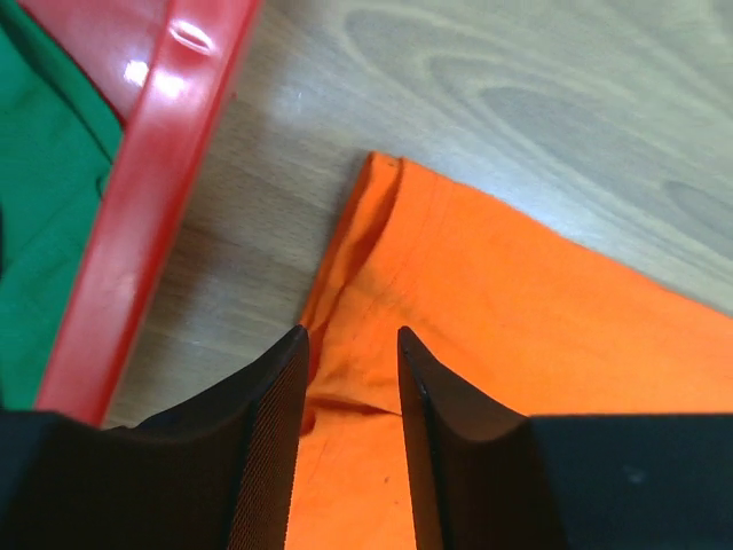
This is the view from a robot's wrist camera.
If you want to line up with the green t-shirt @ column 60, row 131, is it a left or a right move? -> Left.
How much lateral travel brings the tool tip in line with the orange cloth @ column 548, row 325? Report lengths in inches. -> 3.4 inches to the right.
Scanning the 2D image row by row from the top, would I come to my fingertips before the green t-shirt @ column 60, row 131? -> No.
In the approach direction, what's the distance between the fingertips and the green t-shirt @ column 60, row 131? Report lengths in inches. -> 1.8 inches.
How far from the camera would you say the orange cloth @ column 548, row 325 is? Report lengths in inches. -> 7.9 inches.
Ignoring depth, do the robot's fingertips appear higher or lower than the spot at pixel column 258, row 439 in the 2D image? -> Higher.
